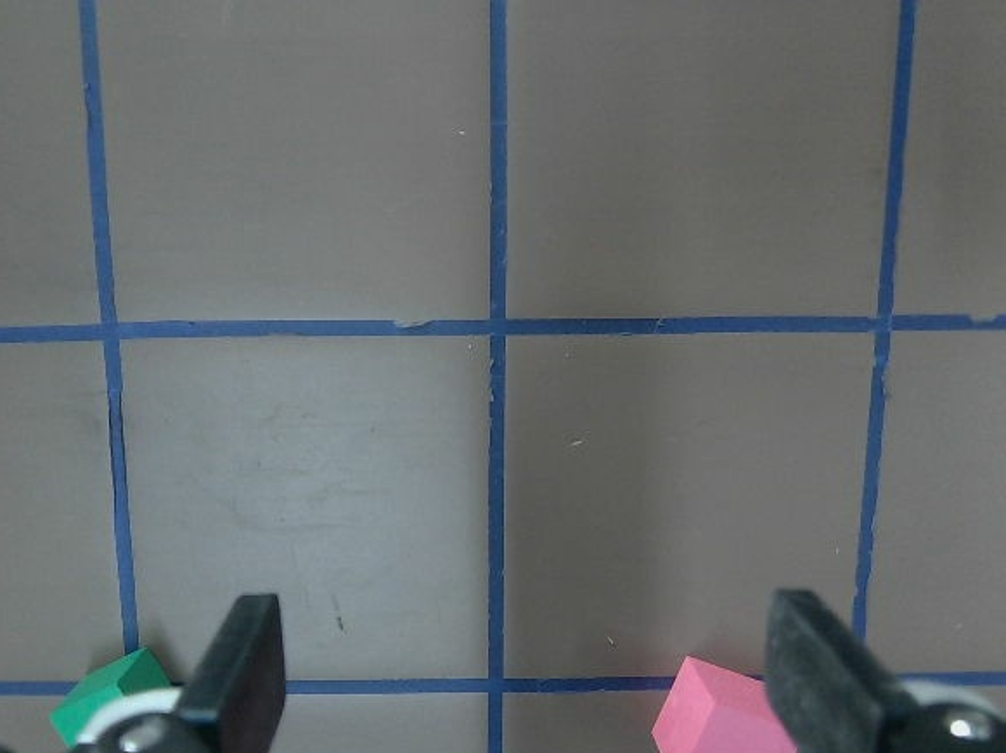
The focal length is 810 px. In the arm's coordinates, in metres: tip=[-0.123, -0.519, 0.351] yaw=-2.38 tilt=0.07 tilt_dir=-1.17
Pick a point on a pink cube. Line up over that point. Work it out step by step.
Pink cube: at (726, 748)
Where the gripper would land: (483, 398)
Gap right in the image ≈ 0.138 m
Gap up in the image ≈ -0.200 m
Image right, in the arm's axes = (cos(yaw), sin(yaw)) = (cos(-2.38), sin(-2.38)) = (-0.724, -0.690)
Image up, in the arm's axes = (-sin(yaw), cos(yaw)) = (0.690, -0.724)
Move = gap right × image right + gap up × image up = 0.138 × (-0.724, -0.690) + (-0.200) × (0.690, -0.724) = (-0.238, 0.050) m
New position = tip + move = (-0.123, -0.519) + (-0.238, 0.050) = (-0.361, -0.469) m
Length of the move = √((-0.238)² + 0.050²) = 0.243 m
Lined up already (within 0.02 m)? 0.243 ≥ 0.02, so no
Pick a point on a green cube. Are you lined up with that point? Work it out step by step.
Green cube: at (134, 674)
Where the gripper would land: (483, 398)
Gap right in the image ≈ -0.220 m
Gap up in the image ≈ -0.166 m
Image right, in the arm's axes = (cos(yaw), sin(yaw)) = (cos(-2.38), sin(-2.38)) = (-0.724, -0.690)
Image up, in the arm's axes = (-sin(yaw), cos(yaw)) = (0.690, -0.724)
Move = gap right × image right + gap up × image up = -0.220 × (-0.724, -0.690) + (-0.166) × (0.690, -0.724) = (0.045, 0.272) m
New position = tip + move = (-0.123, -0.519) + (0.045, 0.272) = (-0.078, -0.247) m
Length of the move = √(0.045² + 0.272²) = 0.276 m
Lined up (within 0.02 m)? 0.276 ≥ 0.02, so no
